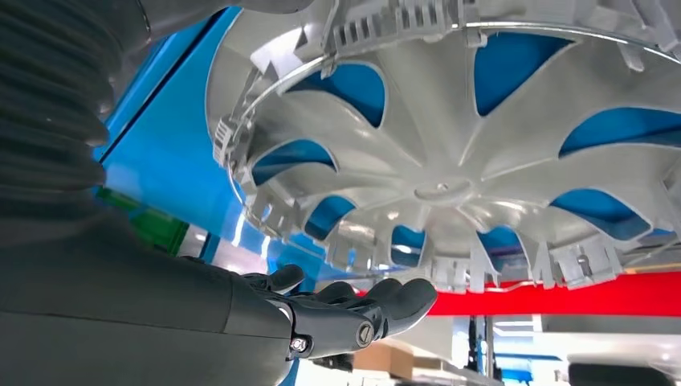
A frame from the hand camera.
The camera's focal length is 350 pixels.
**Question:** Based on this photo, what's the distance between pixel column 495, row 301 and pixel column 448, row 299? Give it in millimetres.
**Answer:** Straight line: 69 mm.

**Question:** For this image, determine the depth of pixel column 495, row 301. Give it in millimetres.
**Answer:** 451 mm, roughly.

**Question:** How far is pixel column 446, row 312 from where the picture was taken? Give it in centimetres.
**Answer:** Its depth is about 49.8 cm.

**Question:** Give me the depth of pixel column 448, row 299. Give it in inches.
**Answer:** Its depth is about 19.7 in.

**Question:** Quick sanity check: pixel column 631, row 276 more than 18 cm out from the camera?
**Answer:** Yes

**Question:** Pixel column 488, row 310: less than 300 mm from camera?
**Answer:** No

